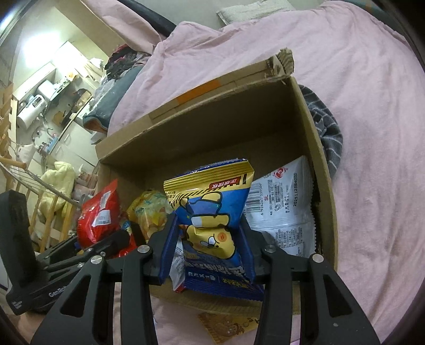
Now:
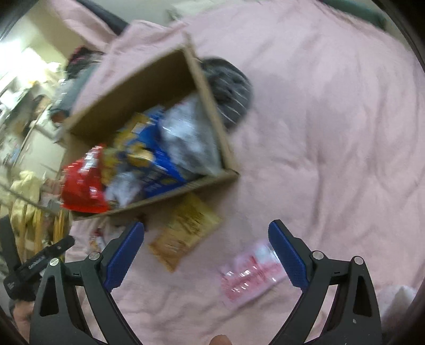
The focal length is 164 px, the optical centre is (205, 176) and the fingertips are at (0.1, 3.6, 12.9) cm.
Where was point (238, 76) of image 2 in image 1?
[331, 120]
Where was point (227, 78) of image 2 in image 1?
[320, 121]
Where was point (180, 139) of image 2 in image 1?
[271, 237]
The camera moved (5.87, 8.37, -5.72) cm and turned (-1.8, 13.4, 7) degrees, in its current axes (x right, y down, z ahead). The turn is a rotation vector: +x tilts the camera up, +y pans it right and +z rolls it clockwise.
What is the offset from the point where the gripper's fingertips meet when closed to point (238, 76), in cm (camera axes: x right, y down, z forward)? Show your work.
In image 1: (331, 120)
Lens distortion: too large to triangulate
Depth by eye ≈ 25.7 cm
Right of the camera ≈ 6.1 cm
Down from the camera ≈ -18.5 cm
From the fingertips = (right, down, depth) − fingertips = (6.1, -18.5, 25.7) − (0.1, 3.6, 12.9) = (6.0, -22.1, 12.8) cm
Would the fingertips close on that exact spot? no
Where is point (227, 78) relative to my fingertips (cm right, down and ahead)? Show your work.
In image 1: (320, 121)
Lens distortion: too large to triangulate
Depth by eye ≈ 25.3 cm
Right of the camera ≈ 3.9 cm
Down from the camera ≈ -17.6 cm
From the fingertips = (right, down, depth) − fingertips = (3.9, -17.6, 25.3) − (0.1, 3.6, 12.9) = (3.8, -21.2, 12.4) cm
Would the fingertips close on that exact spot? no
